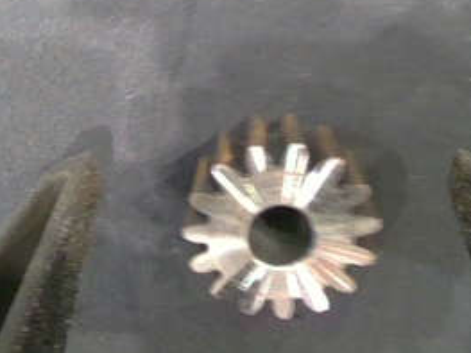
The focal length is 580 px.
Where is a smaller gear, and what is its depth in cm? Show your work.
Position in the image: (278, 237)
Opposite edges: (191, 198), (368, 235)
Apparent size = sqrt((368 - 191)^2 + (235 - 198)^2) = 181 px
True size ≈ 3.8 cm
Depth = focal length * true size / apparent size = 580 * 3.8 / 181 = 12.2 cm
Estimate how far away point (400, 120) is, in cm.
13.9
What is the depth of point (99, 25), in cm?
13.4
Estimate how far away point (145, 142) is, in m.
0.14
